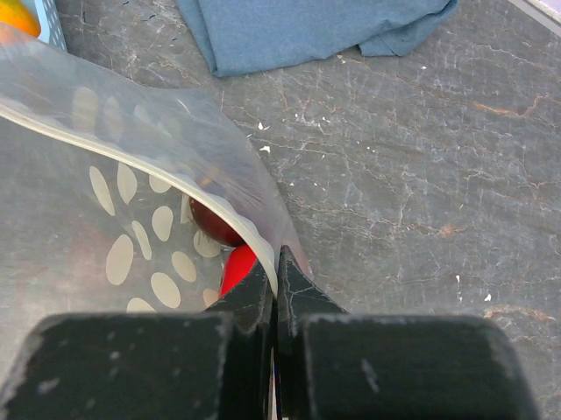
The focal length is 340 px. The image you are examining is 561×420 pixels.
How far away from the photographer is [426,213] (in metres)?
0.395

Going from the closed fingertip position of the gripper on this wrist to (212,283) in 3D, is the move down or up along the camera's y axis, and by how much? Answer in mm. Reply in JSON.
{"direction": "down", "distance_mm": 54}

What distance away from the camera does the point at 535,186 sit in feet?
1.424

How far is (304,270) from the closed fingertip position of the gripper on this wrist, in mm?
208

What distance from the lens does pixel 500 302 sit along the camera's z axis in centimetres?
40.5

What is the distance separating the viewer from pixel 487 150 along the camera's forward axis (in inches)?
16.67

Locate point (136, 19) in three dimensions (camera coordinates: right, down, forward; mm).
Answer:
(-146, -194, 343)

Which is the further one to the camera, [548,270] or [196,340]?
[548,270]

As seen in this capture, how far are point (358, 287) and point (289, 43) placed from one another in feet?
0.891

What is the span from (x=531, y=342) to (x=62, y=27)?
619mm

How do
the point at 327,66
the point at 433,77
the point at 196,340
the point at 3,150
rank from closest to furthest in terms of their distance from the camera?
the point at 196,340, the point at 3,150, the point at 327,66, the point at 433,77

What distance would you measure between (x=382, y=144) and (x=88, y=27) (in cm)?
32.8

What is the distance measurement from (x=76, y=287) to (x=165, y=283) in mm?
77

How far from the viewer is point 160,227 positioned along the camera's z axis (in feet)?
1.075

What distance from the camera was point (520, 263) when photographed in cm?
41.7

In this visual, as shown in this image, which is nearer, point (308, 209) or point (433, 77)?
point (308, 209)

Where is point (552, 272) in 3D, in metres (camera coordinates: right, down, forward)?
(0.343, 0.078, 0.426)

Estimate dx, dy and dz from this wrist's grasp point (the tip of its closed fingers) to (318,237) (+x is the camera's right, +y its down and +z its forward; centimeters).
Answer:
(4.2, 1.1, 21.3)

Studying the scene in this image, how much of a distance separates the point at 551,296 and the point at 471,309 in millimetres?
120

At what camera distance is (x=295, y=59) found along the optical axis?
0.366 m

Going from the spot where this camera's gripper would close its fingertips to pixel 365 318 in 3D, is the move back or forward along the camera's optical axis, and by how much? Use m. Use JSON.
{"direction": "back", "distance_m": 0.115}

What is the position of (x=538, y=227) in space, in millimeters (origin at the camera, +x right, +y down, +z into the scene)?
(327, 20, 429)

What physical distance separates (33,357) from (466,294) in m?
0.444

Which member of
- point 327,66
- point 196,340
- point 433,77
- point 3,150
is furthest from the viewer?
point 433,77

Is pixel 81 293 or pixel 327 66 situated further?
pixel 327 66

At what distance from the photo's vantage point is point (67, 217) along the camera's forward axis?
1.018 feet

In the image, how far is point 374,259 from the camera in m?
0.374
